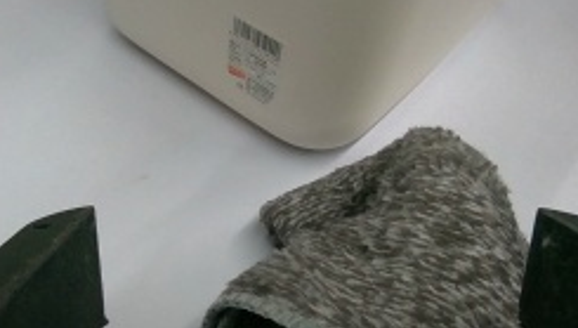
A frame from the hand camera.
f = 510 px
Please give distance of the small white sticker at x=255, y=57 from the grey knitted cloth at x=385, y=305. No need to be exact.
13 centimetres

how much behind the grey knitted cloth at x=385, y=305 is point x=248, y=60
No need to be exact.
10 centimetres

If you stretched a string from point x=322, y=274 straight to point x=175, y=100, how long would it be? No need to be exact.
16 centimetres

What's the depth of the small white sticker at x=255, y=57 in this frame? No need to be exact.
22 centimetres

